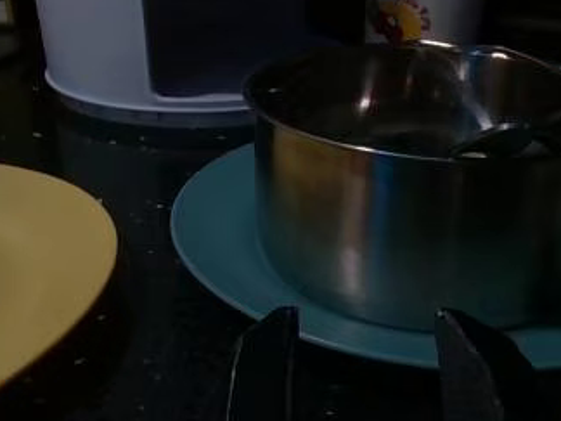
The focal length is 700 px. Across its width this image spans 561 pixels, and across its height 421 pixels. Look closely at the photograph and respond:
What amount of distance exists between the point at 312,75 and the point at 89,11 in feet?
0.611

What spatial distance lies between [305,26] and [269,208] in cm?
32.6

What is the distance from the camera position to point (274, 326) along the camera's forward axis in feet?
0.324

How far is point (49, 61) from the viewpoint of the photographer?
1.574ft

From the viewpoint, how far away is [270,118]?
0.796 ft

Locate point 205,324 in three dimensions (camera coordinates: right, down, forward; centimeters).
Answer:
(-2.6, 4.0, 24.4)

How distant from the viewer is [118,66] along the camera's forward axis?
1.424ft

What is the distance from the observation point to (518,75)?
0.297 meters

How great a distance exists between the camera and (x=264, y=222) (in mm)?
269

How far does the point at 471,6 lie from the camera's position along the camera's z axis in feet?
1.566

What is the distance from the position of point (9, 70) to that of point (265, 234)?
37.1 centimetres

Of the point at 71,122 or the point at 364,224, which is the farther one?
the point at 71,122

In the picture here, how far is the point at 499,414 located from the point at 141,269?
8.46 inches

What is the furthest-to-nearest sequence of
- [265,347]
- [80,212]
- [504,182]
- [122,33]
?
[122,33], [80,212], [504,182], [265,347]

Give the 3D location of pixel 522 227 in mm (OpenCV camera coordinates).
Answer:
(76, 5, 215)

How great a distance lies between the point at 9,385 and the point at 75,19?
0.978 ft

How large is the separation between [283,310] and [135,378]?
12.9cm

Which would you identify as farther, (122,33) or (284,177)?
(122,33)

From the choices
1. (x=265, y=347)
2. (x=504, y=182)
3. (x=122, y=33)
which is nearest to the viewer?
(x=265, y=347)

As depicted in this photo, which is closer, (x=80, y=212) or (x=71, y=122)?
(x=80, y=212)

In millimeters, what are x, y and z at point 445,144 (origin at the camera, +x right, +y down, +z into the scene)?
(74, -30, 310)

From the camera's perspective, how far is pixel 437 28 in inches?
18.79

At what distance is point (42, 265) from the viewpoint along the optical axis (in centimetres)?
26.9
